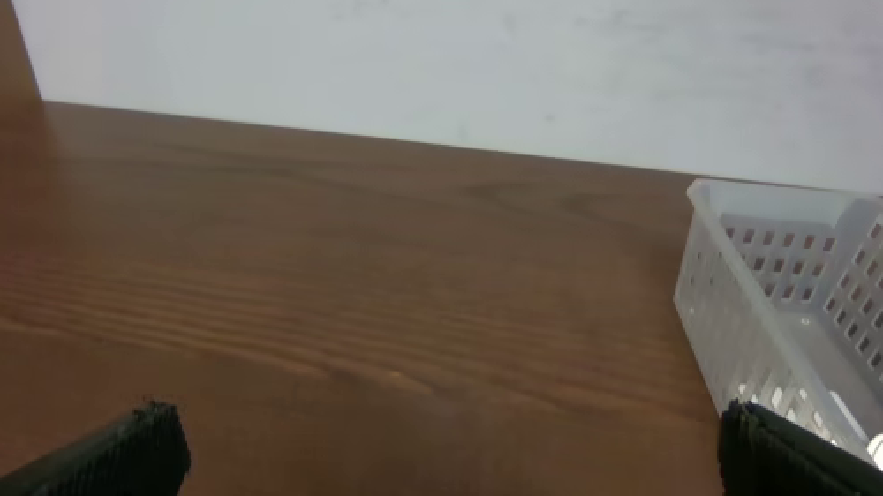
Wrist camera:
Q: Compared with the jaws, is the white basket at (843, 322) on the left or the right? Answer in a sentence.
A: Measured against the claw, the white basket at (843, 322) lies right.
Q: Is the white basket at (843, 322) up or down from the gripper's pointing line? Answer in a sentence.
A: In gripper coordinates, pointing straight at the white basket at (843, 322) requires the gripper to move down.
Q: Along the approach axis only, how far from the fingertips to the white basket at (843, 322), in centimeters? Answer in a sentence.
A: The approach depth from the fingertips to the white basket at (843, 322) is about 24.7 cm.
